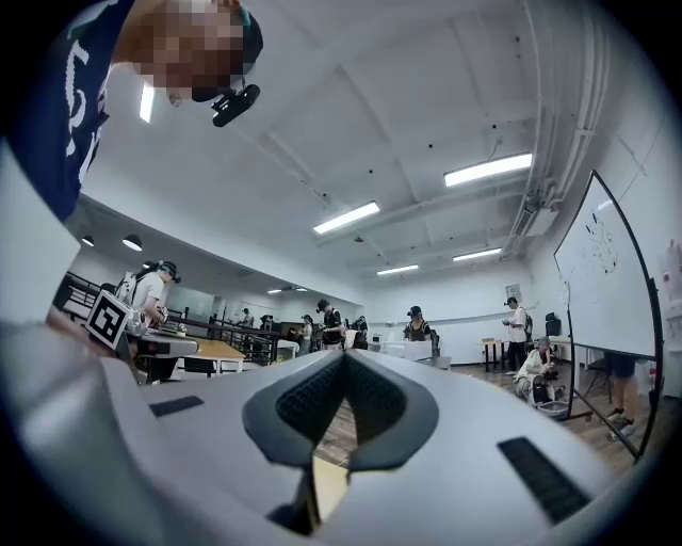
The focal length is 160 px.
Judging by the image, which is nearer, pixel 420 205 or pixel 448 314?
pixel 420 205

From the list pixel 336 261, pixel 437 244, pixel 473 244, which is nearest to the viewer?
pixel 473 244

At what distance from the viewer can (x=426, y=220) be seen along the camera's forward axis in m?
3.485

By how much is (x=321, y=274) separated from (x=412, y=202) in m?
3.073

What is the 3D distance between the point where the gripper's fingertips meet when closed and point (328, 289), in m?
4.772

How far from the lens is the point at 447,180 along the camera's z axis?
5.627 feet

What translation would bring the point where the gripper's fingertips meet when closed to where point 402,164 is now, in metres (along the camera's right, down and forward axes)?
(0.983, -1.850, 2.257)

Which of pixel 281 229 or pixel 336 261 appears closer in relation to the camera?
pixel 281 229

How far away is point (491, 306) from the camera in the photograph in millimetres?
3802

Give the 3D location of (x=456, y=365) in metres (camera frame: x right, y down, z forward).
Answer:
(3.484, 2.949, 3.998)

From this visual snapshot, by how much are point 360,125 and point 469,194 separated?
7.844 ft

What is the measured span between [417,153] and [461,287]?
4.234 metres

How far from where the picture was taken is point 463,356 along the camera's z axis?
156.97 inches

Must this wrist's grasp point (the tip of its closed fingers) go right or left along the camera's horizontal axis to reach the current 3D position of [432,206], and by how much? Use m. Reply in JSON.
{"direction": "right", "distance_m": 1.800}

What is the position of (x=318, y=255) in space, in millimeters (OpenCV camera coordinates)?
(-786, -450, 4703)

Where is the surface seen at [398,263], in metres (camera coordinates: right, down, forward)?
(1.684, -0.212, 4.942)

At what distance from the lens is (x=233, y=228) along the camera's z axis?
2.719 meters

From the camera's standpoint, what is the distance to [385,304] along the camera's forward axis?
232.57 inches

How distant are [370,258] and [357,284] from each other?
1.309 meters

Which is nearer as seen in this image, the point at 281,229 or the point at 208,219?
the point at 208,219

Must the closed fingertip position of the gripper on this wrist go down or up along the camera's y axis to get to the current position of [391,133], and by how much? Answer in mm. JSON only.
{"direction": "up", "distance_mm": 2123}

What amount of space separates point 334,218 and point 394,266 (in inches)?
120.47

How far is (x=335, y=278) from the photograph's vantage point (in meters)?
5.206

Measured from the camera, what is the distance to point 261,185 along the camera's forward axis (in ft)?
9.703

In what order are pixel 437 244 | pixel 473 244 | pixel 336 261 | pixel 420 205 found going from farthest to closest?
pixel 336 261, pixel 437 244, pixel 473 244, pixel 420 205

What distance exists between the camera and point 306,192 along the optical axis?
124.77 inches

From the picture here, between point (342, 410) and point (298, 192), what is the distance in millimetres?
4000
